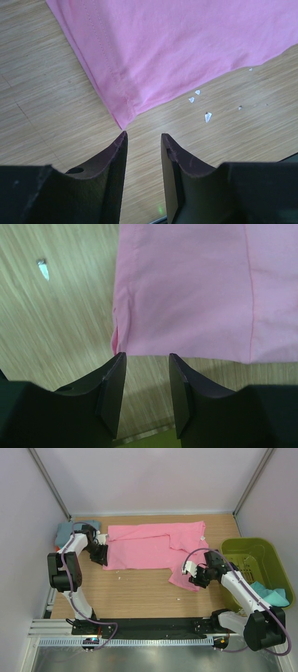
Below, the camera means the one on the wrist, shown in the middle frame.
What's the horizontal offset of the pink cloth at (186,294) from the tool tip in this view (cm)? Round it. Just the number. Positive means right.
+4
